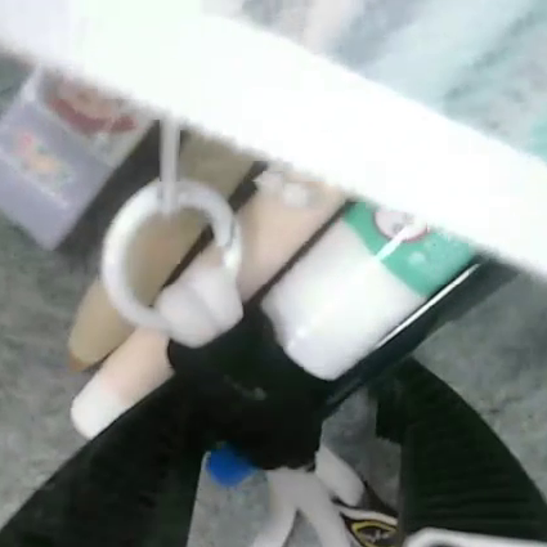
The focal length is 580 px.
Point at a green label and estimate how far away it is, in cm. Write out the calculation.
Position in the image: (427, 259)
Edges: (344, 219), (456, 276)
Span in pixels = √((456 - 344)² + (276 - 219)²) = 126 px
Physical span ≈ 2.0 cm
Distance from the camera = focal length · physical span / span in pixels = 580 · 2.0 / 126 = 9.2 cm
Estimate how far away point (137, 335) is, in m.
0.106
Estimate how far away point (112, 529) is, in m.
0.082
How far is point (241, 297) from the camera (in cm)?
10.1
